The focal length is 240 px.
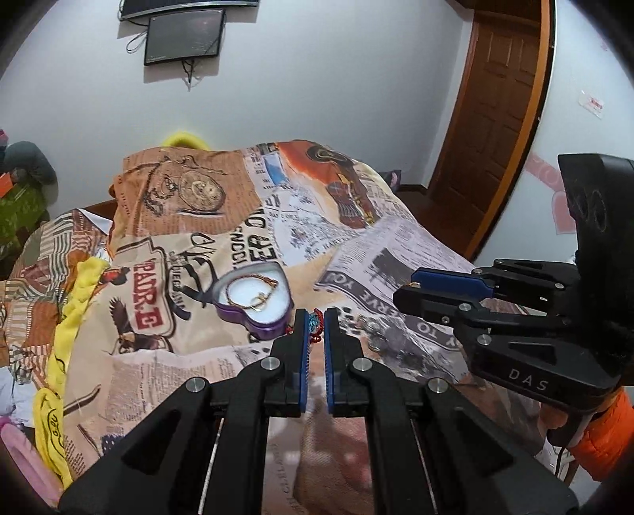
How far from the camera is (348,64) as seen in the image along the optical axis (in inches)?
46.10

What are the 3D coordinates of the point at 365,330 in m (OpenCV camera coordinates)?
(0.051, 0.082, 0.252)

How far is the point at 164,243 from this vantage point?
1.409 ft

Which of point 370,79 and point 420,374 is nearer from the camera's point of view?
point 420,374

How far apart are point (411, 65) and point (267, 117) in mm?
1154

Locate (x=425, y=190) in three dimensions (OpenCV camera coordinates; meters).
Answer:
(1.050, -0.634, 2.156)

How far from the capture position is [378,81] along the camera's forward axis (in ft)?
4.324

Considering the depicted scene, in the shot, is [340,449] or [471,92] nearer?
[340,449]

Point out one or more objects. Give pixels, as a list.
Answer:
- red bracelet (315, 319)

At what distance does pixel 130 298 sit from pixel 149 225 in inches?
9.69

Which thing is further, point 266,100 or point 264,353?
point 266,100

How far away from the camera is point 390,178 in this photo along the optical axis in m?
1.599

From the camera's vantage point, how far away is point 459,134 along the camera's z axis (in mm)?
1630

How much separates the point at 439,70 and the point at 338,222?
195.6cm

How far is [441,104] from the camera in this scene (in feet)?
5.345

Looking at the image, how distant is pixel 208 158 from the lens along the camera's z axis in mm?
639

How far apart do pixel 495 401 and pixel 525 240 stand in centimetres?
114.2

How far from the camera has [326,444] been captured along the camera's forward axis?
0.145 metres
